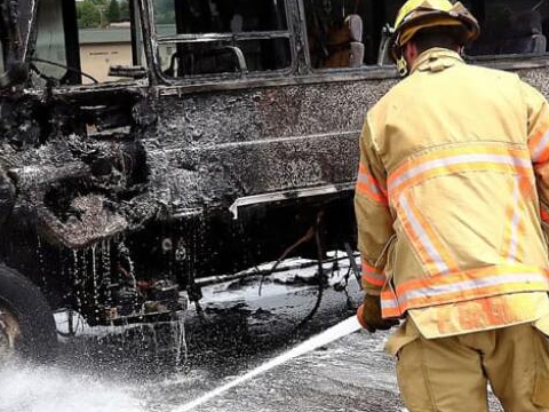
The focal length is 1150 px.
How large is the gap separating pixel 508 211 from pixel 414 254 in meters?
0.33

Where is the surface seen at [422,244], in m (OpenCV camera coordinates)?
(0.47, 0.12, 3.62)

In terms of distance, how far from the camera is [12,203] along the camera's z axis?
6504 mm

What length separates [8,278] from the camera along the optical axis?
6.53 meters

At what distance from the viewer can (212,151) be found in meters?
7.02

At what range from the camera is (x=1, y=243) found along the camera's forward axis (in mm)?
6910

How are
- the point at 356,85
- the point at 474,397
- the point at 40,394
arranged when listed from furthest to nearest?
the point at 356,85 → the point at 40,394 → the point at 474,397

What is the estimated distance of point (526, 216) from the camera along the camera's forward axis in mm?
3674

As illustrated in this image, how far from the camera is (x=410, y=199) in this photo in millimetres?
3672

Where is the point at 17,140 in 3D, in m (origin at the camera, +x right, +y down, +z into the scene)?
(-1.47, -0.38, 6.77)

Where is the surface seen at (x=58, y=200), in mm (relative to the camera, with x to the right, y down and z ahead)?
(-1199, -31, 6577)

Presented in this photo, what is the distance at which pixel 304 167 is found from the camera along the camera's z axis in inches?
292

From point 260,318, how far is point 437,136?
16.6 feet

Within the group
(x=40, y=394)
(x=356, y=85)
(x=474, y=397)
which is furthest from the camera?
(x=356, y=85)

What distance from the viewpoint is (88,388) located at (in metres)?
6.69

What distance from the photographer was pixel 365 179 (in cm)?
385

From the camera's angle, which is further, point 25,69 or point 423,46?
point 25,69

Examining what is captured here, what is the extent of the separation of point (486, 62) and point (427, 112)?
493 cm

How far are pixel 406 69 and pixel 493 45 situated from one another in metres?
4.68

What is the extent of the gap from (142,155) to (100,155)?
0.24 metres

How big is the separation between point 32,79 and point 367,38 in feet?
7.55

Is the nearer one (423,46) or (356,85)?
(423,46)

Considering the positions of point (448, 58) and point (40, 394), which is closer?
point (448, 58)
